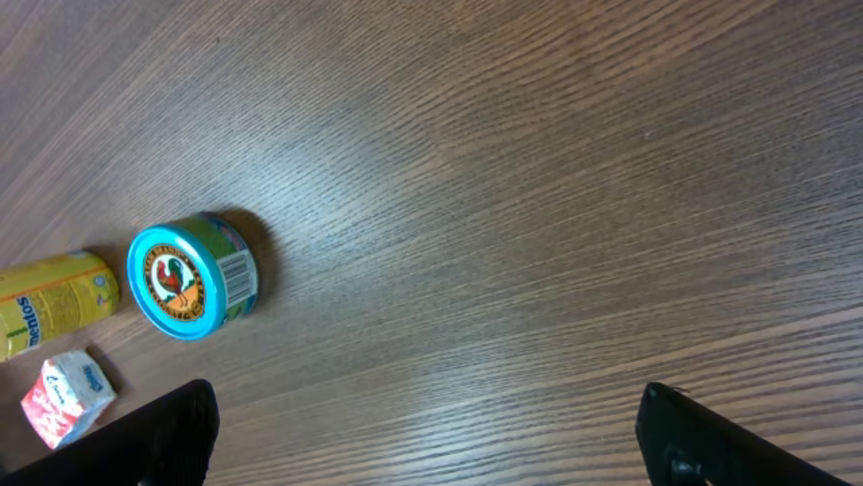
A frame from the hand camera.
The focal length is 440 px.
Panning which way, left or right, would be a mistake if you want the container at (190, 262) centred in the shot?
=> Right.
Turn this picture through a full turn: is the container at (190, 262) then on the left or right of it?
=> Left.
